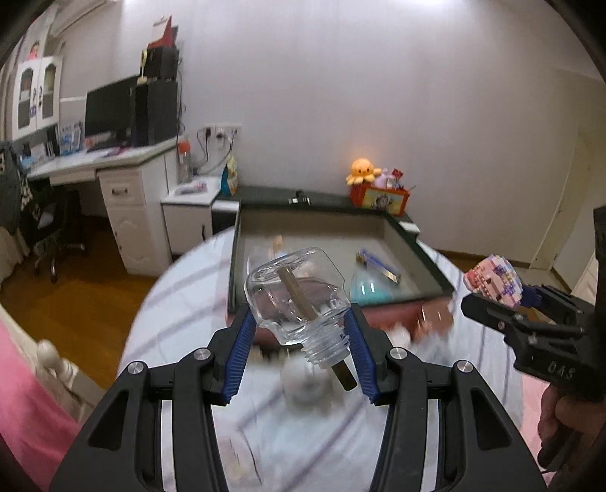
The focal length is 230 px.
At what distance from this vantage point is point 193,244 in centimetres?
127.5

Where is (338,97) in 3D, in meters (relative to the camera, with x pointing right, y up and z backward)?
(0.244, 0.900, -1.154)

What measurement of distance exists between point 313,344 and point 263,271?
49mm

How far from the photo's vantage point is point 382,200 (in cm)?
129.7

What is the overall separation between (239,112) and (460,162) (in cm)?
157.9

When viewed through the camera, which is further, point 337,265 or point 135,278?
point 135,278

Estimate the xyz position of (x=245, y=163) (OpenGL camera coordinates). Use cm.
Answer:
(-32.4, 54.2, -138.8)

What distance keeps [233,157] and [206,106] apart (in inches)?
15.51

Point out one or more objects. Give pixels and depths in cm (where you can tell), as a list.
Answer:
- teal dome (366, 290): 30.2 cm
- clear glass bottle (295, 291)
- dark-rimmed open box (326, 216): 42.5 cm

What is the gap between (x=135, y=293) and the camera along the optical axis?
1094mm

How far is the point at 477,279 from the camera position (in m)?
0.14

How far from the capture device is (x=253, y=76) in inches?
42.28

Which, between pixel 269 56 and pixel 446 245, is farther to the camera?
pixel 446 245

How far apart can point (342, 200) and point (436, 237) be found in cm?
93.8

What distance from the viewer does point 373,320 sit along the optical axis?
9.53 inches

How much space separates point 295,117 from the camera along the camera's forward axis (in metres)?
1.23

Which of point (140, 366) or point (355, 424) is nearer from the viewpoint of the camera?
point (140, 366)

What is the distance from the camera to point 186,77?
103.0cm
